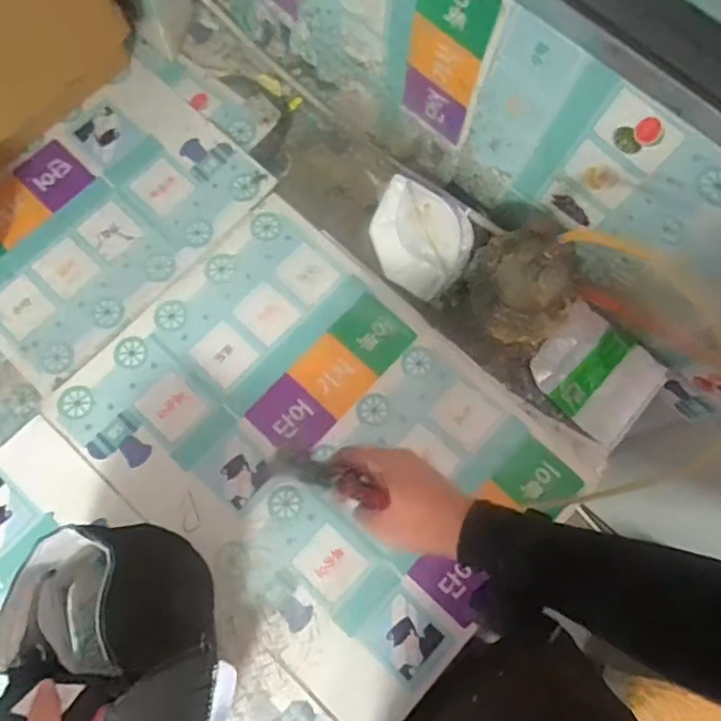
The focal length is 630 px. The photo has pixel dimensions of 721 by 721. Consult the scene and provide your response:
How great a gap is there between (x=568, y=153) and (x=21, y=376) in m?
0.669

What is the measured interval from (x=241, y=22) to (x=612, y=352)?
659mm

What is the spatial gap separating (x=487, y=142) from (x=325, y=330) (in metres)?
0.286

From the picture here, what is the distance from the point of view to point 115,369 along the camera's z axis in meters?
0.759

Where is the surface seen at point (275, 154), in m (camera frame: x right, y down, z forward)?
(-0.115, -0.276, 0.849)

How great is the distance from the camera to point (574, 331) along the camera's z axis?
79.4cm

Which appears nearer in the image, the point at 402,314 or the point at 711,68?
the point at 711,68

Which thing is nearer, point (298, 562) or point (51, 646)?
point (51, 646)

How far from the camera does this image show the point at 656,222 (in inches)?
24.24

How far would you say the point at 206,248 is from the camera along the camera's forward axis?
0.804 m

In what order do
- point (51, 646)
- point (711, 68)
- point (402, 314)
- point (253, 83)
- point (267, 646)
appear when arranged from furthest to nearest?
point (253, 83), point (402, 314), point (267, 646), point (51, 646), point (711, 68)

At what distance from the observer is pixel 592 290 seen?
795 millimetres

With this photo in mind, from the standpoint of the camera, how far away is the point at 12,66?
2.299 feet

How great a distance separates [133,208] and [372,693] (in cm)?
64.6

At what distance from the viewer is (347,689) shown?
0.679 meters

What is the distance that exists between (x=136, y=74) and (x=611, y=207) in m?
0.646

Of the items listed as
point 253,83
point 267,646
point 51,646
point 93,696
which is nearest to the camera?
point 93,696

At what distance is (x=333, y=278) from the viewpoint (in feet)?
2.615

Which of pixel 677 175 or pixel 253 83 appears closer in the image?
pixel 677 175

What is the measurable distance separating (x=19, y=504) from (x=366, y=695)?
44.0 centimetres

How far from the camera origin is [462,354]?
0.771m

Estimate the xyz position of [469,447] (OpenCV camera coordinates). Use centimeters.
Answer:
(12.8, 10.2, 74.8)

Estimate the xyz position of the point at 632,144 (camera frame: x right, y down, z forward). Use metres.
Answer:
(0.243, -0.193, 0.567)
